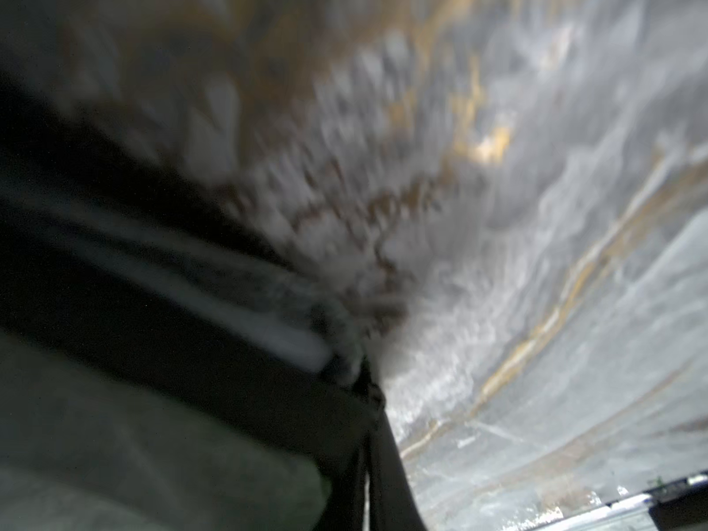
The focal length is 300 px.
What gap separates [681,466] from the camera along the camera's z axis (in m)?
0.101

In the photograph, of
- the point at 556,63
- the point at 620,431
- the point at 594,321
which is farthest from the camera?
the point at 620,431

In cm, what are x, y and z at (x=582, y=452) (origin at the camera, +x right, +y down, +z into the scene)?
(7.9, 6.0, 9.8)

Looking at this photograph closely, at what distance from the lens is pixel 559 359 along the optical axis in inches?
2.73

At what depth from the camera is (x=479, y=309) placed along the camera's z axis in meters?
0.061

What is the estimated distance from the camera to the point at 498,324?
6.4cm

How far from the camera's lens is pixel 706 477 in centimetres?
10.6

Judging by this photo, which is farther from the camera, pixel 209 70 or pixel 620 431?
pixel 620 431

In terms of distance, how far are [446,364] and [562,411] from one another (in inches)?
1.69

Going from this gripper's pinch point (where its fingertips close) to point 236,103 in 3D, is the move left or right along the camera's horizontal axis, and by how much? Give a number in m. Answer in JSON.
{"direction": "left", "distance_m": 0.023}

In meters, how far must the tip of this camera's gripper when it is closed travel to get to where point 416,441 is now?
0.014

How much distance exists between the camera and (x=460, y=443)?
0.096m

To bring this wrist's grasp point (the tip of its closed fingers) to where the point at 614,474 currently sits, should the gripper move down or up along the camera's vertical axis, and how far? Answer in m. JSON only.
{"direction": "down", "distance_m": 0.024}

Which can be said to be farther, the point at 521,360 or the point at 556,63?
the point at 521,360

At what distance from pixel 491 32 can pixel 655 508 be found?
19.6 cm

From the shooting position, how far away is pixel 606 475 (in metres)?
0.108

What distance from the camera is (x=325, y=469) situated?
7.5cm

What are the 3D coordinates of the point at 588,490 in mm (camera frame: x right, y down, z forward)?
(98, 87, 117)

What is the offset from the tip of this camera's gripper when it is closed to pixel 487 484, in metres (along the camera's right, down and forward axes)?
(0.047, 0.033, 0.022)

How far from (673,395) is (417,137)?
0.100 m

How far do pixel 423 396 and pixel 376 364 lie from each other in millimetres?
18

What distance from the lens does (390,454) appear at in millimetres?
74

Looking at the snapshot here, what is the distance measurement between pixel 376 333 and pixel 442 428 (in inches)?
1.79

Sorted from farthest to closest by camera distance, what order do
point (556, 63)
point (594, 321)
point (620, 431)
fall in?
point (620, 431) → point (594, 321) → point (556, 63)

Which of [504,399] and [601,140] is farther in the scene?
[504,399]

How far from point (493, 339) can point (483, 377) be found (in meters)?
0.014

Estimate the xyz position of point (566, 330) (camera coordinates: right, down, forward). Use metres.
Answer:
(0.048, 0.014, 0.064)
